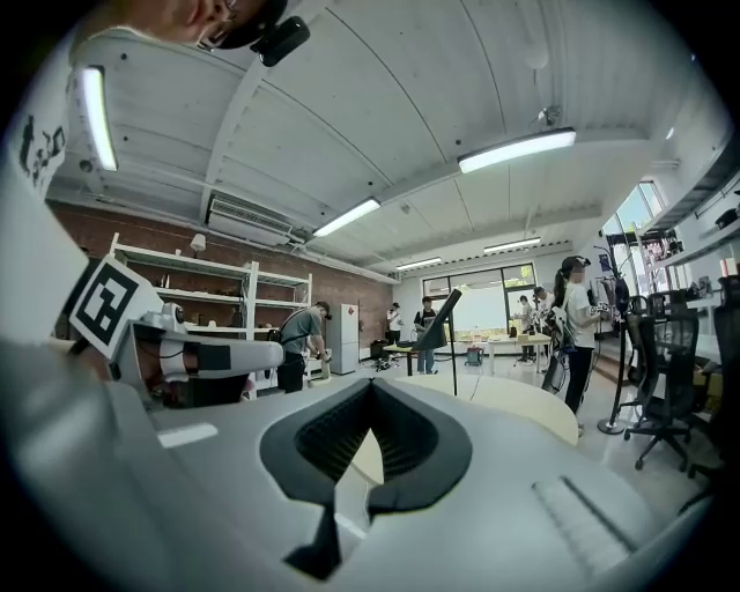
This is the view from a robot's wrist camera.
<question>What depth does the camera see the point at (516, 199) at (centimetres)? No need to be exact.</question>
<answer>Looks like 192 cm.</answer>
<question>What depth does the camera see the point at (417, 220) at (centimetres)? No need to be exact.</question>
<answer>Looks like 273 cm.</answer>
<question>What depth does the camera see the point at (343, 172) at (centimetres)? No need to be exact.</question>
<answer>Looks like 171 cm.</answer>
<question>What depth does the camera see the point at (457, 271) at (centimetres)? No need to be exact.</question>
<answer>Looks like 474 cm.</answer>
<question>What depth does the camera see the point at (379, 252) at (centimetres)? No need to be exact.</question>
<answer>Looks like 413 cm.</answer>
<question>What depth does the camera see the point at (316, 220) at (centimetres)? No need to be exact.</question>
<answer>Looks like 263 cm.</answer>
